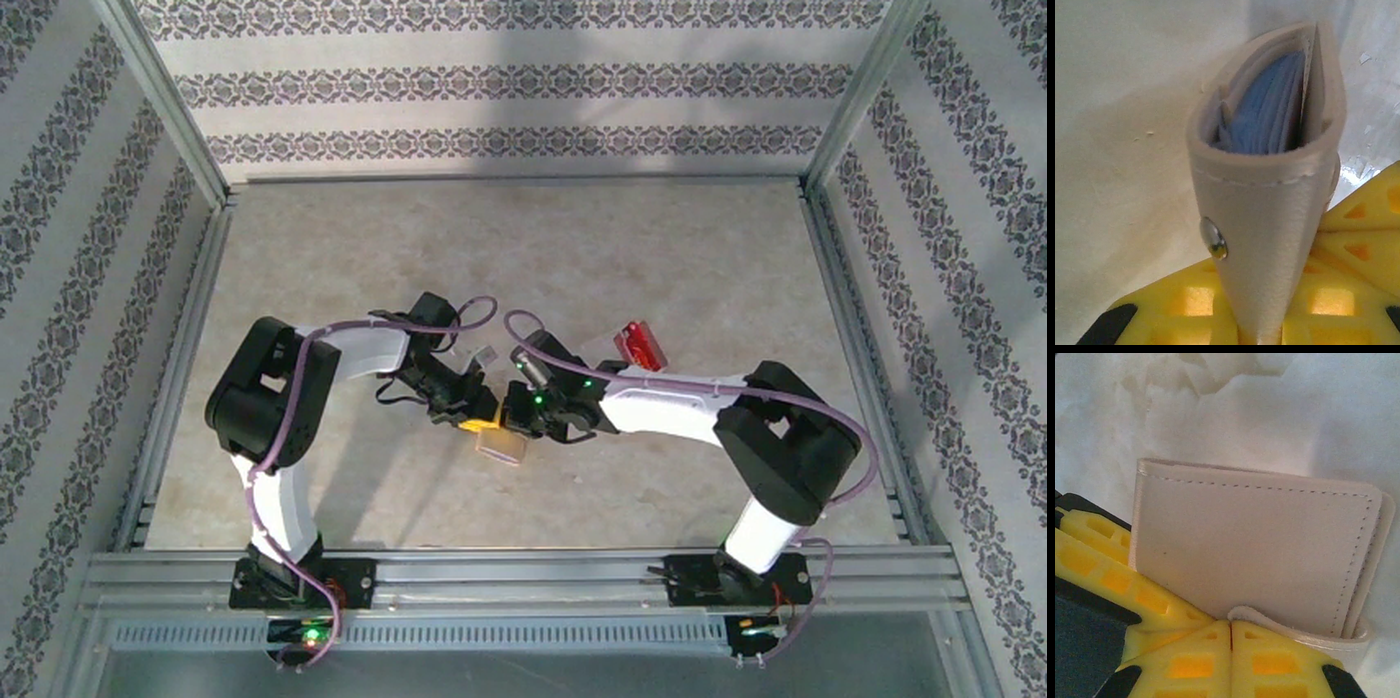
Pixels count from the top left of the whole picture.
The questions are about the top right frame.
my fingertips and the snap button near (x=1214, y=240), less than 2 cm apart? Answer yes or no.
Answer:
no
